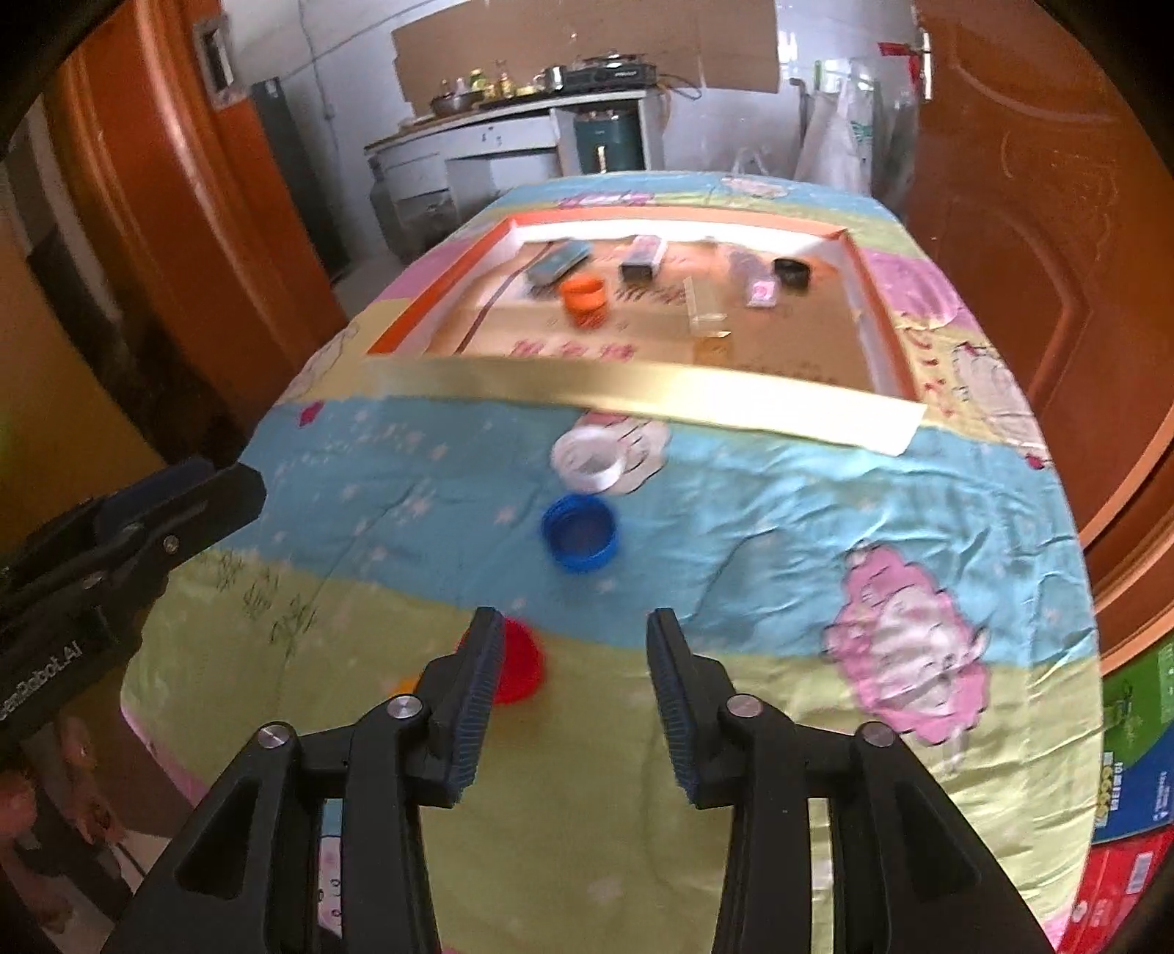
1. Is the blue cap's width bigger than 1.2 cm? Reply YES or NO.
YES.
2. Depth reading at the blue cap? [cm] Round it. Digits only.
18
